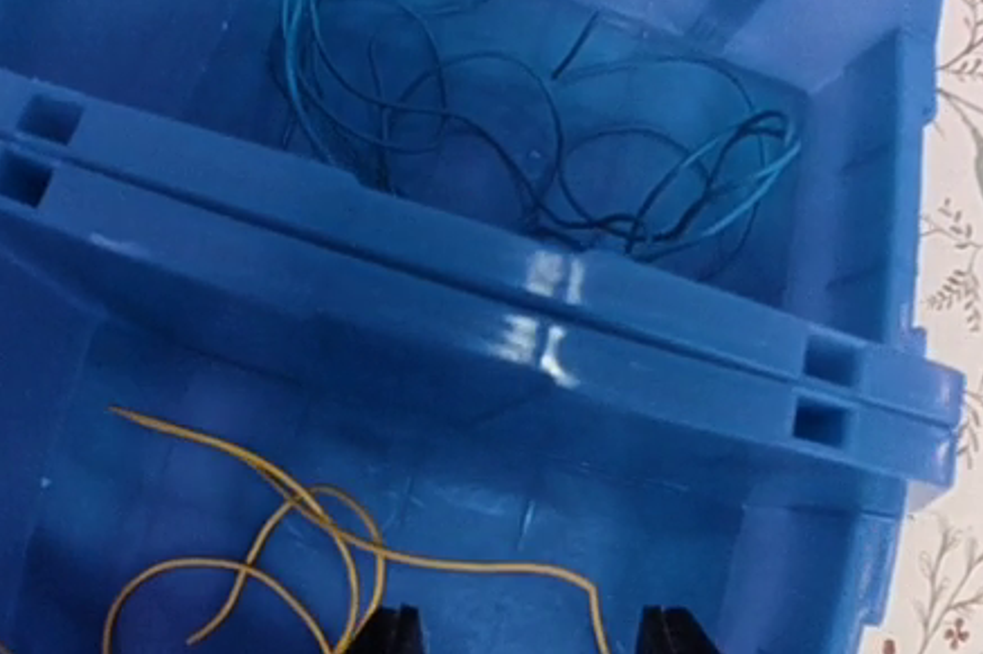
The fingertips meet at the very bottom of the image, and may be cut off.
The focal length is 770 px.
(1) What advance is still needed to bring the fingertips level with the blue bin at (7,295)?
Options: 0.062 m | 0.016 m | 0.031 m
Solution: 0.062 m
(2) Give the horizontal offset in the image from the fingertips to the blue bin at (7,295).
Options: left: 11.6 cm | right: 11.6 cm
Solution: left: 11.6 cm
